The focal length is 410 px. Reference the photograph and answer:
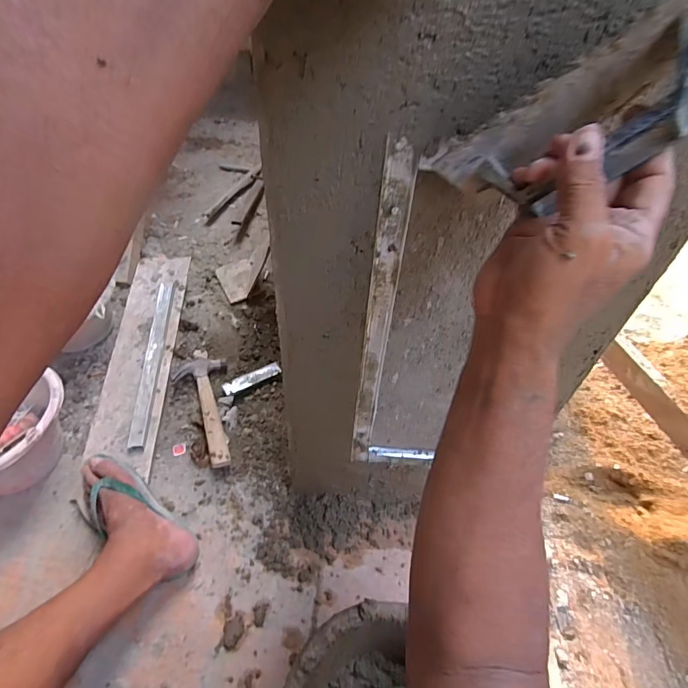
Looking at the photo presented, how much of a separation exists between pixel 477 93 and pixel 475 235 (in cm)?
13.4

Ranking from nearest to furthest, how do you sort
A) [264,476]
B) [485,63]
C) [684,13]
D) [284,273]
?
[684,13] < [485,63] < [284,273] < [264,476]

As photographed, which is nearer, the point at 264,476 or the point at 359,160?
the point at 359,160

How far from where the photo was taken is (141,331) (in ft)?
3.17

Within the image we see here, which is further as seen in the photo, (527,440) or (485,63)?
(485,63)

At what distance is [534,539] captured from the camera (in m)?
0.28

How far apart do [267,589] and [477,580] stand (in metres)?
0.53

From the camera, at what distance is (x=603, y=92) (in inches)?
10.39

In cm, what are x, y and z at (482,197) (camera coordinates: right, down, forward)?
(13.2, -13.9, 39.0)

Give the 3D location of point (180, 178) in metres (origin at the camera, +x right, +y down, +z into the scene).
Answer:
(-0.628, -0.639, 1.579)

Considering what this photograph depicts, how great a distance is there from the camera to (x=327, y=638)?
1.706ft

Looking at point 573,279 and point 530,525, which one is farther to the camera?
point 530,525

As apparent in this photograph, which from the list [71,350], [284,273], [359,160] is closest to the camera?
[359,160]

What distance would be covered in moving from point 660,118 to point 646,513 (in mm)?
881

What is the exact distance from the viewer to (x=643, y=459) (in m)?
0.90

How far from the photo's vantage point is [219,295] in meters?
1.08

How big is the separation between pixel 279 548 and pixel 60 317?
0.71 metres

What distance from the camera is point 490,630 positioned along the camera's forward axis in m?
0.28

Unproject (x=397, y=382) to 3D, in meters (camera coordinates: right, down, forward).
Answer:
(0.077, 0.056, 0.591)

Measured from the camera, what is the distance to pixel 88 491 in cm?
71.5

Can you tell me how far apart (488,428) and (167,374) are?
801 millimetres

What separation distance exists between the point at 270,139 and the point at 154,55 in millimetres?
238

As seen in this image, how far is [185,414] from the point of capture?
88.1 centimetres
